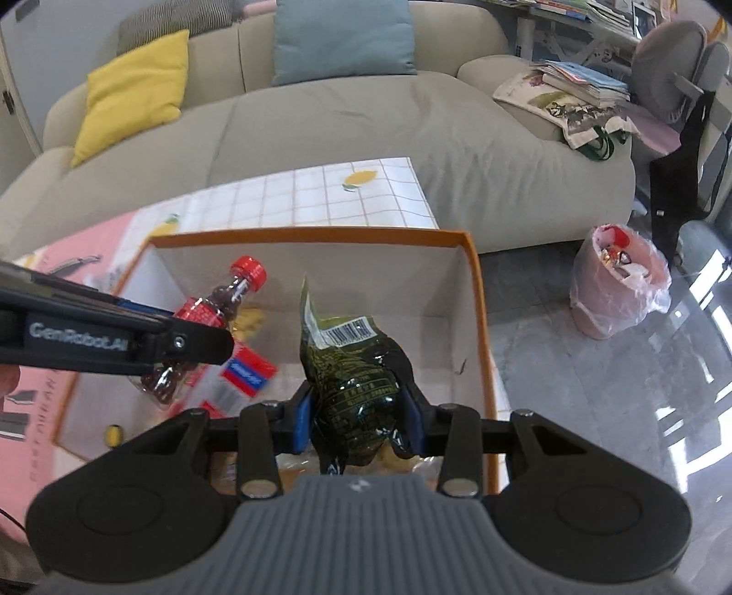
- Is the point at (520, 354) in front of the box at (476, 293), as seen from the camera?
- no
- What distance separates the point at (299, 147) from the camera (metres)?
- approx. 0.592 metres
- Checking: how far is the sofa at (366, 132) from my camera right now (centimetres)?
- approx. 60.2 centimetres
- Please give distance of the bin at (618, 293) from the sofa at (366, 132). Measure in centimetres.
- approx. 61.7 centimetres
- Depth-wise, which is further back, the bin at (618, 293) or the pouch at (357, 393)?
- the bin
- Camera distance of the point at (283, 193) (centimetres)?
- approx. 50.2 centimetres
